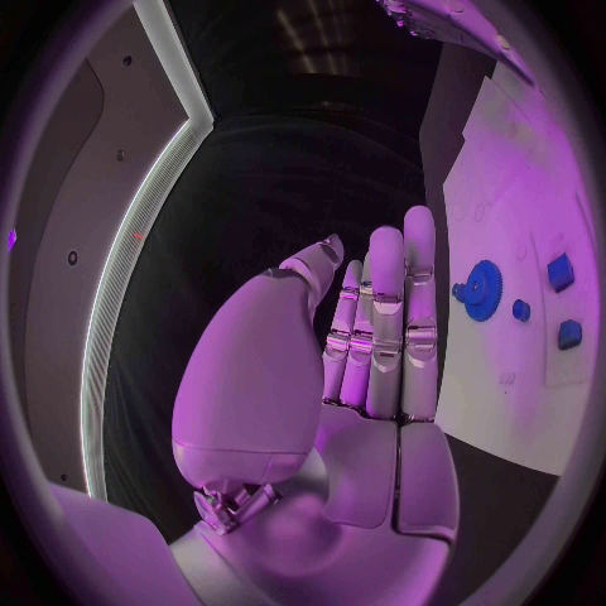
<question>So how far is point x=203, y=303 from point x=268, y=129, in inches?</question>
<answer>Close to 37in.</answer>
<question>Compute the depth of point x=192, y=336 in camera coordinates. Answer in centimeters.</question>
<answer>It's 74cm away.</answer>
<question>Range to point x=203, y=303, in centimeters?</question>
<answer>Looks like 75cm.</answer>
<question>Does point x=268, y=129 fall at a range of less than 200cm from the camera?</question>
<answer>Yes</answer>
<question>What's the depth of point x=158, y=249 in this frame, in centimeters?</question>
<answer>It's about 87cm away.</answer>
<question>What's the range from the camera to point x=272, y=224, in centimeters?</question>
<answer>Around 75cm.</answer>
